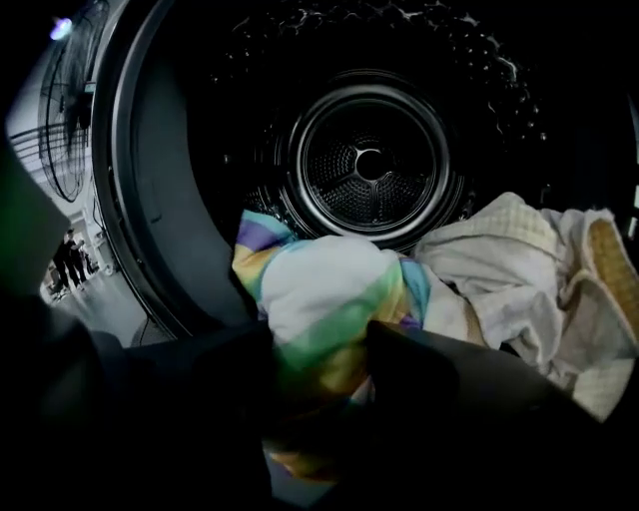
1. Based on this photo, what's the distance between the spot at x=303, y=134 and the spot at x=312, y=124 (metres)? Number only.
0.041
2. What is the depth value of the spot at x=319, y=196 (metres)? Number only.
0.472
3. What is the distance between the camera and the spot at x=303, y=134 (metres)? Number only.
0.383
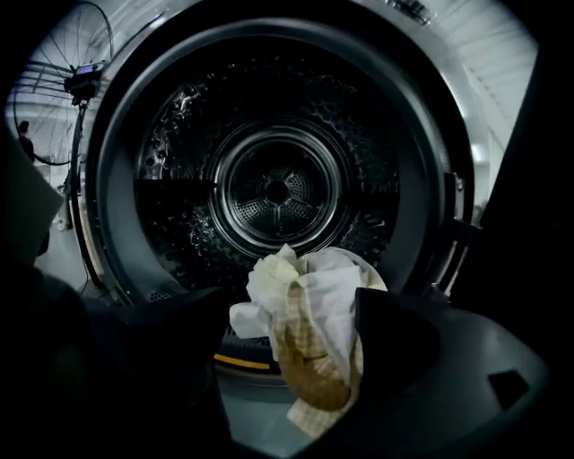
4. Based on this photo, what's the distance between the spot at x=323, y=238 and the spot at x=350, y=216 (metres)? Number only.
0.137
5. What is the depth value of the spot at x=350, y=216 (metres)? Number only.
0.486
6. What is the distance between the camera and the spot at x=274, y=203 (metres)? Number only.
0.541
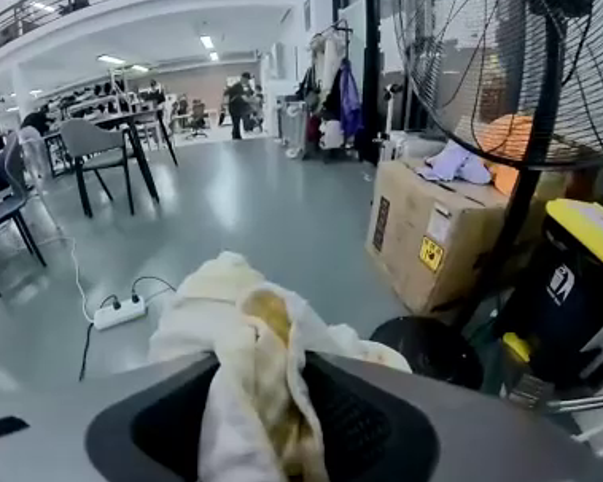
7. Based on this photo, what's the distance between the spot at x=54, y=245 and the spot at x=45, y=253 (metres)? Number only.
0.099
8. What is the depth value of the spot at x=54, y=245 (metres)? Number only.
1.194
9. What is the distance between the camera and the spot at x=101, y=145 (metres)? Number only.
1.215
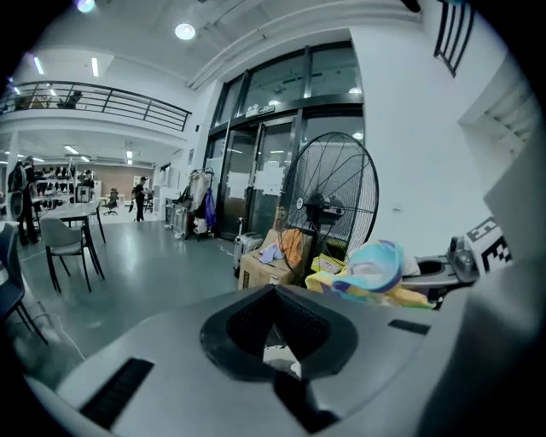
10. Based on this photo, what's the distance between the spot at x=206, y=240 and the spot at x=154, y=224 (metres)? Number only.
1.870
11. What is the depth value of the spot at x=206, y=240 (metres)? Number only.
2.585
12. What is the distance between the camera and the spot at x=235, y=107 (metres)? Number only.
2.419
